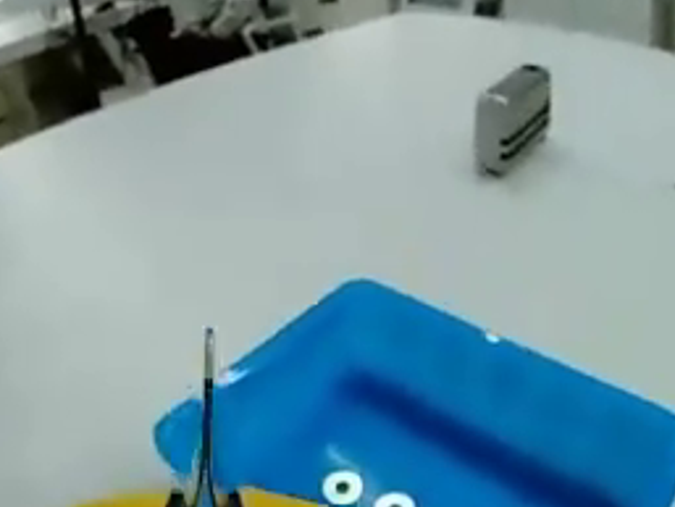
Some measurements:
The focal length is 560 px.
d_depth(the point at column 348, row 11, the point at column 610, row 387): 301.9cm
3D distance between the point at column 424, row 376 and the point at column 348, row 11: 333.6cm
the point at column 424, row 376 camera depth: 24.5cm
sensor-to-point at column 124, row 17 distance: 191.1cm
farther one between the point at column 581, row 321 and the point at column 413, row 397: the point at column 581, row 321
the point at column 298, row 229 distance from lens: 39.6cm
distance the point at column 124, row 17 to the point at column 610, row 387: 218.1cm
